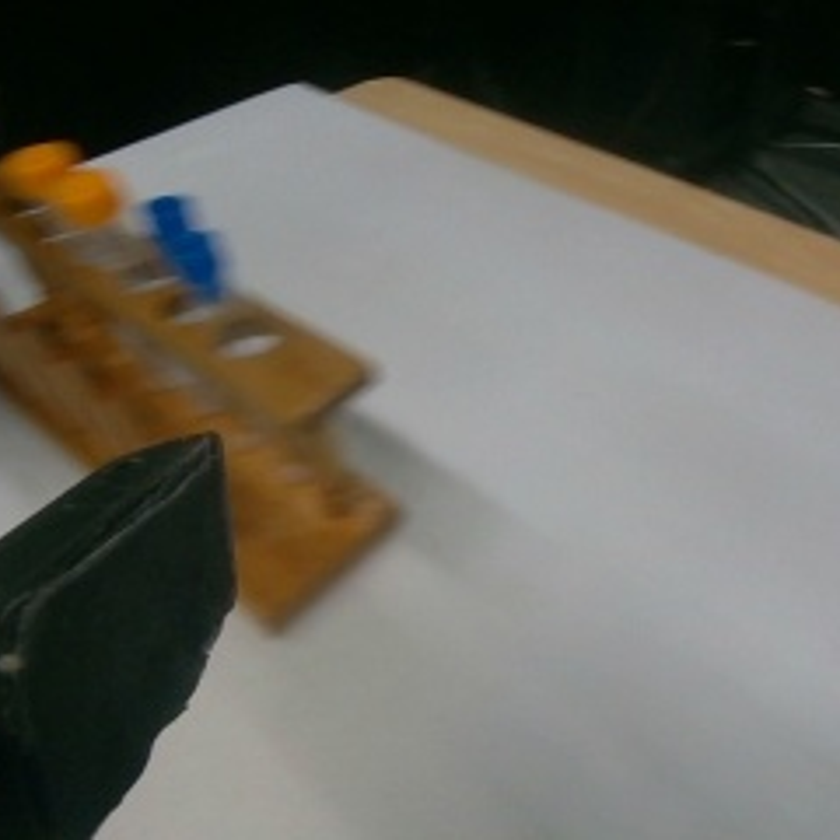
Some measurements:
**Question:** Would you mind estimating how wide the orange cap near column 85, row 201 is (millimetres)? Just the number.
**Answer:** 23

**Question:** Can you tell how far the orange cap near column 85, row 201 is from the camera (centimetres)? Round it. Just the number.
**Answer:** 25

